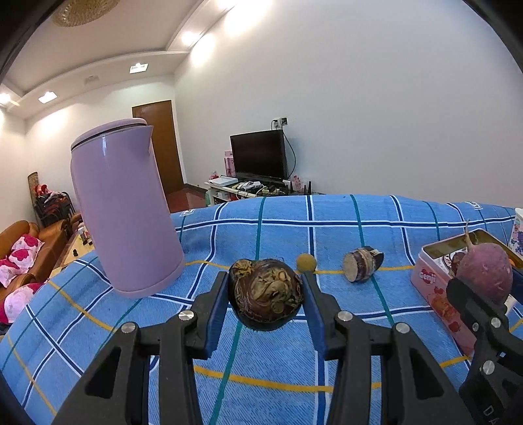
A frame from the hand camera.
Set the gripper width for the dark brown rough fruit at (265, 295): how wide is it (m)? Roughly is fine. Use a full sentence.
To fit around the dark brown rough fruit at (265, 295), the fingers should spread 0.04m.
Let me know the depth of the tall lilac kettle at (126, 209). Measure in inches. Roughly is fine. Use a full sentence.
The estimated depth of the tall lilac kettle at (126, 209) from the camera is 8in.
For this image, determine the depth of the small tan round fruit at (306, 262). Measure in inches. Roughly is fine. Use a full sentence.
In camera coordinates, the small tan round fruit at (306, 262) has a depth of 10in.
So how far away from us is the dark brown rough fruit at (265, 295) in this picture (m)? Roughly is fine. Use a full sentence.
The distance between the lens and the dark brown rough fruit at (265, 295) is 0.09m.
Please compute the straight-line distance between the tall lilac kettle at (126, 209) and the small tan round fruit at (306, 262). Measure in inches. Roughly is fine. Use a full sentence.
The real-world distance between the tall lilac kettle at (126, 209) and the small tan round fruit at (306, 262) is approximately 9in.
